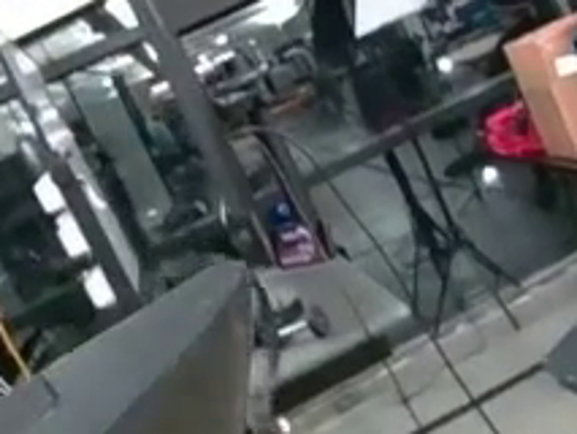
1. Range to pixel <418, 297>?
376 cm
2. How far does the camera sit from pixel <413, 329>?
379 cm
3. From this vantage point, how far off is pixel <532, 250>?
376 cm
